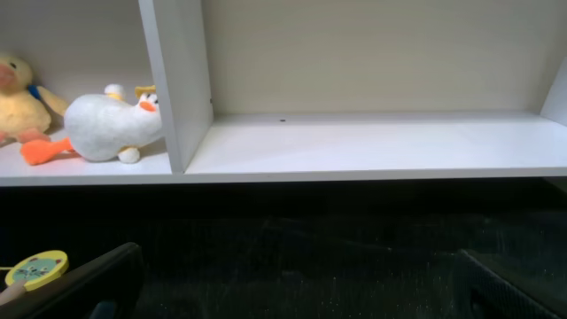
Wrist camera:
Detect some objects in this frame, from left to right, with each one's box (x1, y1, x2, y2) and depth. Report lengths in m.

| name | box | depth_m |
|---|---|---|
| yellow plush duck | [0, 55, 68, 144] | 0.383 |
| yellow round toy | [5, 251, 68, 292] | 0.295 |
| white plush duck | [21, 84, 162, 165] | 0.311 |

